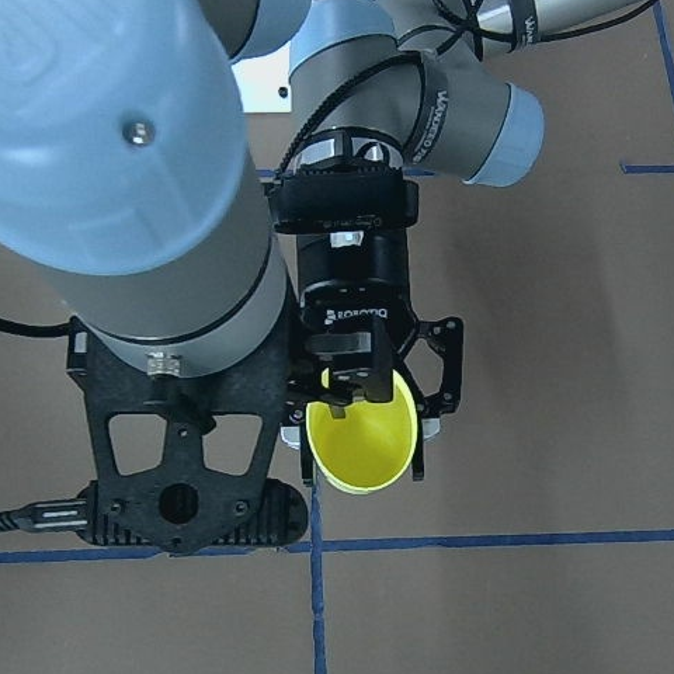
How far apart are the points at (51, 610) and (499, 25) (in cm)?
60.0
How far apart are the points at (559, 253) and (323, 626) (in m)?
0.441
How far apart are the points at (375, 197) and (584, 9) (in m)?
0.302
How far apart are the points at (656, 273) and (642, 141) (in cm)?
16.3
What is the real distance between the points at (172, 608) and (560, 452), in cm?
36.9
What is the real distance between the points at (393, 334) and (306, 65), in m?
0.193
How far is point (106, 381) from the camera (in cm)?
38.1
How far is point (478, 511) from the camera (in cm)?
85.4
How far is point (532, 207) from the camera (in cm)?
99.2
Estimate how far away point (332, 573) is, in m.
0.823
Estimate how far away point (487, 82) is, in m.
0.704
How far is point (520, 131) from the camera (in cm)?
70.8
